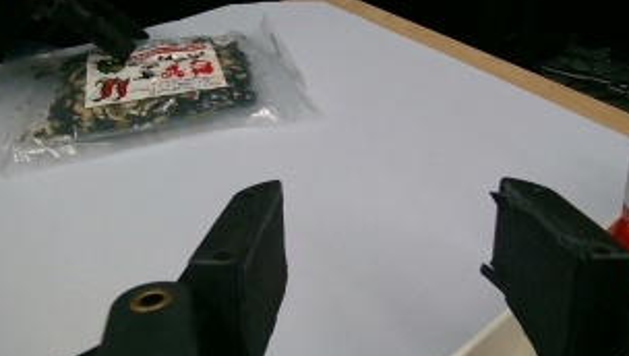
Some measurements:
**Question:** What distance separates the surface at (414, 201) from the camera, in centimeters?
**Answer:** I'd say 32.2cm.

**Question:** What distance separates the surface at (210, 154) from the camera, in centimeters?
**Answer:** I'd say 37.6cm.

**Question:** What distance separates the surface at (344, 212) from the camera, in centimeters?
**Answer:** I'd say 31.8cm.

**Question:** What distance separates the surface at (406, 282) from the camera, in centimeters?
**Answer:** I'd say 27.0cm.

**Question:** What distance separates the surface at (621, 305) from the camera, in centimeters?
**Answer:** I'd say 6.6cm.

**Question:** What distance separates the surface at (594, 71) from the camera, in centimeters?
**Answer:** I'd say 179.5cm.

